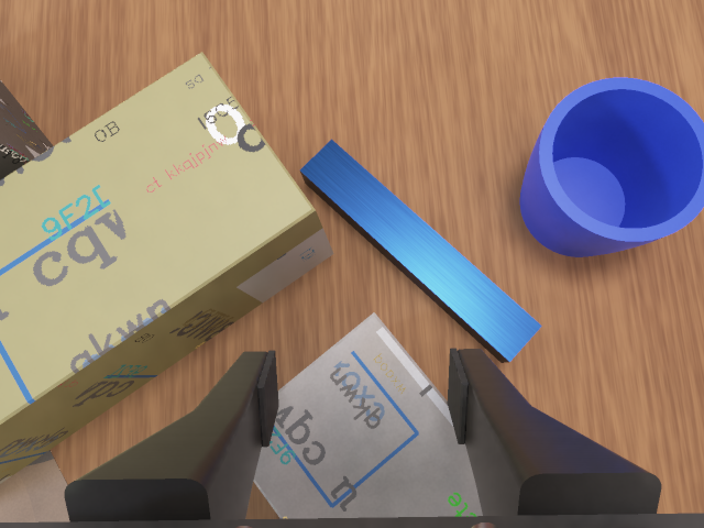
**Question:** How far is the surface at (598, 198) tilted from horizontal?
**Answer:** approx. 0°

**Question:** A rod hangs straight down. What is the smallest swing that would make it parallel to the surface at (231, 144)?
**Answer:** approx. 90°

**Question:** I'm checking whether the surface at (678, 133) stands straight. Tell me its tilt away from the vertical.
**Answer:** approx. 3°

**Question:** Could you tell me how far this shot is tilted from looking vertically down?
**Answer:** approx. 12°

